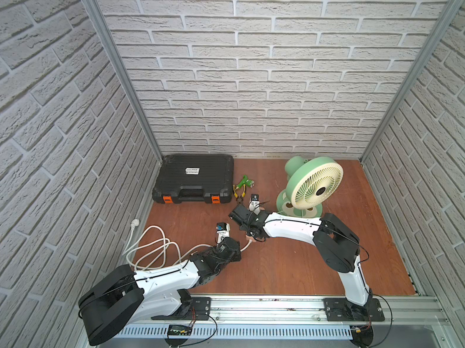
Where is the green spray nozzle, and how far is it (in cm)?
(245, 180), 109.4 cm
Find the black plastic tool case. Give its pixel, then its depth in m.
(184, 178), 1.062 m
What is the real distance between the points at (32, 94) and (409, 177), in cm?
128.3
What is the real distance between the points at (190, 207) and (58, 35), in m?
0.729
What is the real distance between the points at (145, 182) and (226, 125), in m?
0.519
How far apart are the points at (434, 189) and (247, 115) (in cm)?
82.3
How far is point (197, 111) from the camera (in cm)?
103.7
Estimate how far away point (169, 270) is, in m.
0.542
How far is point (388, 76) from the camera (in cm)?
90.2
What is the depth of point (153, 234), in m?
0.934
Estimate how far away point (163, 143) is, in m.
1.188
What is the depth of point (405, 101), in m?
0.944
